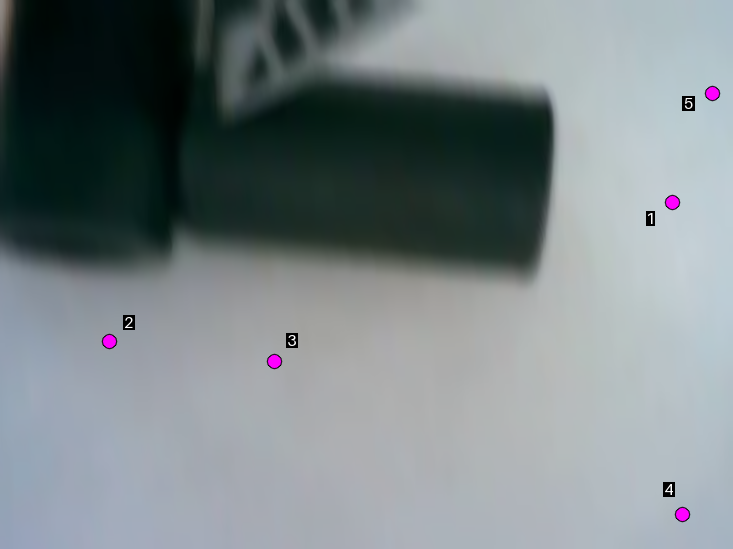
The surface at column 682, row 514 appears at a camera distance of fourteen centimetres.
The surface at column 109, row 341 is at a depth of fifteen centimetres.
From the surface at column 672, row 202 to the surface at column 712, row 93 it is three centimetres.
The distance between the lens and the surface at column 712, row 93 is thirteen centimetres.
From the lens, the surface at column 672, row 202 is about thirteen centimetres away.
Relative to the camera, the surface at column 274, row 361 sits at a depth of fifteen centimetres.
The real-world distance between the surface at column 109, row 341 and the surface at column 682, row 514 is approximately fifteen centimetres.
